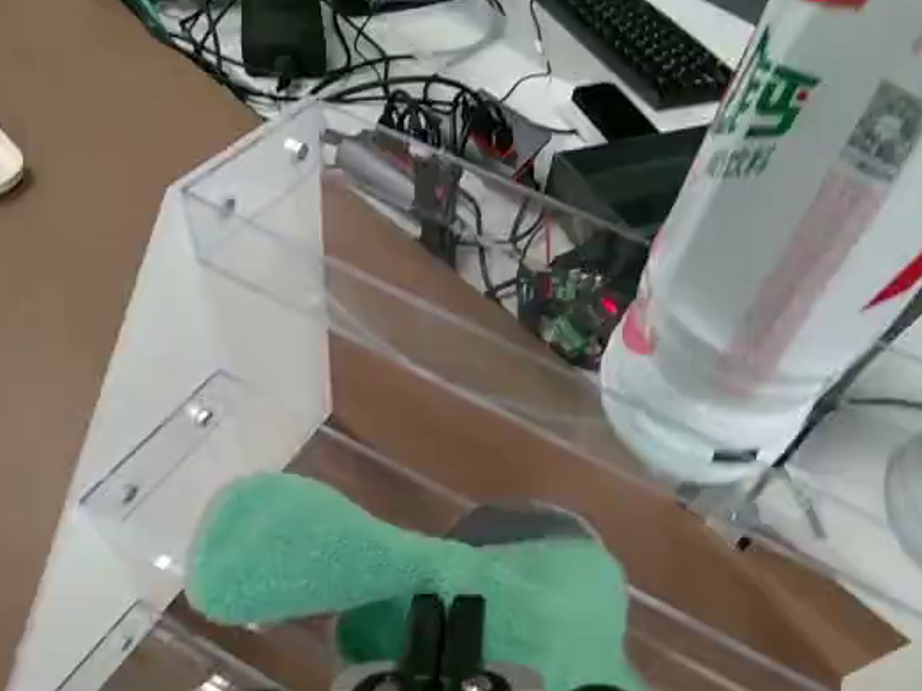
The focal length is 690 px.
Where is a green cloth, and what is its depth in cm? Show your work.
Position in the image: (286, 549)
Edge pixels: (196, 540), (622, 633)
Size in pixels = √((622 - 196)² + (633 - 540)²) = 436 px
True size ≈ 10.7 cm
Distance from the camera = focal length × true size / size in pixels = 690 × 10.7 / 436 = 16.9 cm
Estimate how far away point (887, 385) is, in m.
0.532
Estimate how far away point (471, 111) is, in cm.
58.4
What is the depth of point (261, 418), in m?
0.352
